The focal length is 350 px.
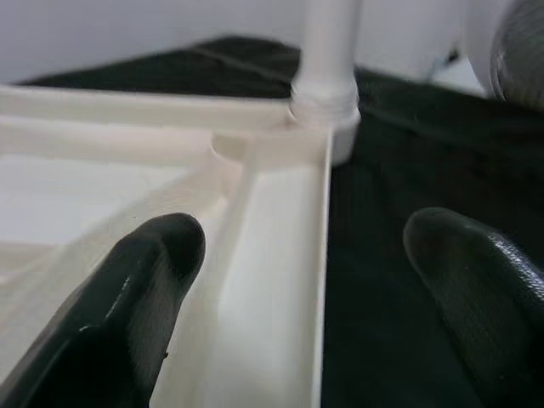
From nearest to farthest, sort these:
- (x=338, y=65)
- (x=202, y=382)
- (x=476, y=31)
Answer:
(x=202, y=382), (x=338, y=65), (x=476, y=31)

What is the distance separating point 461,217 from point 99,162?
0.790ft

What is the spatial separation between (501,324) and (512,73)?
39.1 cm

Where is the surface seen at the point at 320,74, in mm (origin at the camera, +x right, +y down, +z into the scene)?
(32, -91, 237)

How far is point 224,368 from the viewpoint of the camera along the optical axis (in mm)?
136

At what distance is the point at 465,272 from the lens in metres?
0.075

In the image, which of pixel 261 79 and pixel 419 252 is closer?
pixel 419 252

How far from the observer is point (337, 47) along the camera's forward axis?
0.756 ft

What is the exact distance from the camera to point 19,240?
0.589 ft

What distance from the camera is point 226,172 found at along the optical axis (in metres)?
0.246

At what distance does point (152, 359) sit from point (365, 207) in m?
0.179

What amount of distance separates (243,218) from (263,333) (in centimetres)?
8.2

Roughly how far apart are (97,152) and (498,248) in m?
0.258

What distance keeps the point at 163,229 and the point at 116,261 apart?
1.7cm

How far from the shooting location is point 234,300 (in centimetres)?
16.3

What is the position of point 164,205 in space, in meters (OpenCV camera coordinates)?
(-0.071, 0.000, 0.218)

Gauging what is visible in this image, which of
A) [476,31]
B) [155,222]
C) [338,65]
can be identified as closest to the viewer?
[155,222]

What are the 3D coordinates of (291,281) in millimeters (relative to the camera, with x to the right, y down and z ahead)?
(8, 38, 170)

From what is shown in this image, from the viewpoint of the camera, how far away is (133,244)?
0.236 ft

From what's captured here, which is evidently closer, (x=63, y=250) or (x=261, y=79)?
(x=63, y=250)

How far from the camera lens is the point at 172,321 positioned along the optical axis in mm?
82

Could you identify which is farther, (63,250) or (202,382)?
(63,250)

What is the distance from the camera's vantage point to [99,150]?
252 mm
